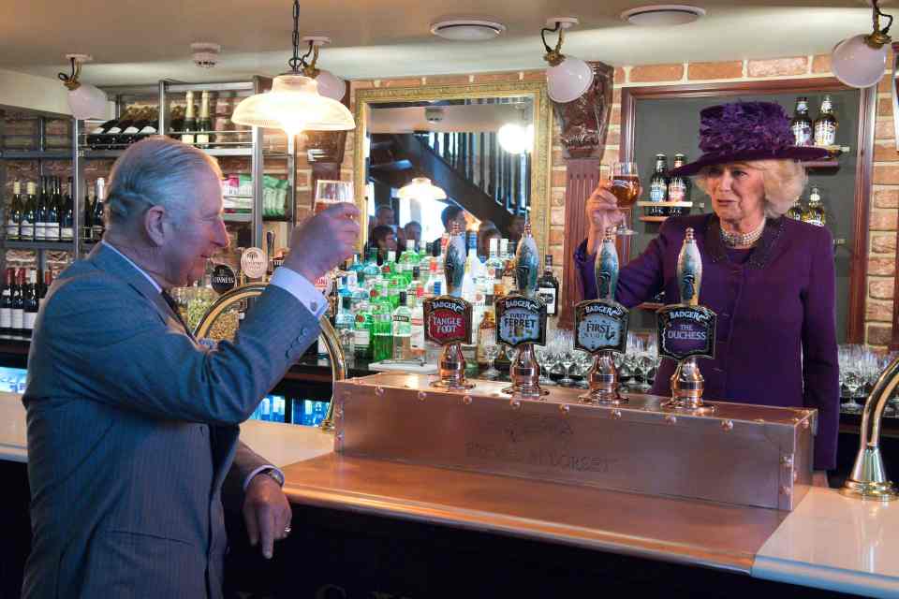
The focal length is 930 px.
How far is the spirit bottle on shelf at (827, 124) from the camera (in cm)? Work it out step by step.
Endpoints: (829, 96), (823, 147)
Physical size ≈ 27.0 cm
Size in the image = √((829 − 823)² + (147 − 96)²) = 51 px
Distance = focal length × physical size ÷ size in the image = 930 × 27.0 ÷ 51 = 492.4 cm
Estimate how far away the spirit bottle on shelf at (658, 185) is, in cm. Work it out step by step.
Endpoints: (658, 154), (656, 216)
Physical size ≈ 35.9 cm
Size in the image = √((658 − 656)² + (216 − 154)²) = 62 px
Distance = focal length × physical size ÷ size in the image = 930 × 35.9 ÷ 62 = 538.5 cm
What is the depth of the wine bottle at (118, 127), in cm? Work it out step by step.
Endpoints: (123, 111), (123, 145)
Physical size ≈ 22.3 cm
Size in the image = 145 − 111 = 34 px
Distance = focal length × physical size ÷ size in the image = 930 × 22.3 ÷ 34 = 610.0 cm
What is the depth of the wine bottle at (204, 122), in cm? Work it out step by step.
Endpoints: (206, 90), (202, 147)
Physical size ≈ 37.1 cm
Size in the image = √((206 − 202)² + (147 − 90)²) = 57 px
Distance = focal length × physical size ÷ size in the image = 930 × 37.1 ÷ 57 = 605.3 cm
